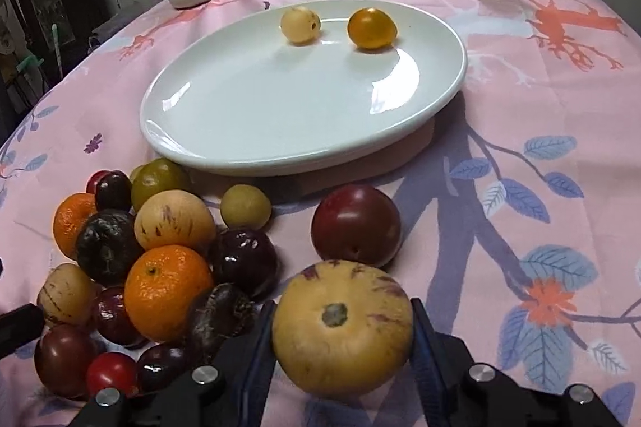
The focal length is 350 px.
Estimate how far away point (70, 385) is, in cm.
11.3
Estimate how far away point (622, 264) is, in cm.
13.8
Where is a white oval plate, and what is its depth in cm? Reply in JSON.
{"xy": [259, 118], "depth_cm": 23.8}
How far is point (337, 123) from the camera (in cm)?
22.3
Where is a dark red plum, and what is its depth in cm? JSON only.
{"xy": [355, 224], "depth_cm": 14.3}
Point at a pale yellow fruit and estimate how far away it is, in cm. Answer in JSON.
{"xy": [300, 24], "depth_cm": 28.4}
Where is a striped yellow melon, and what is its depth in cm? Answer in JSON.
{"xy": [343, 326], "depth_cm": 9.5}
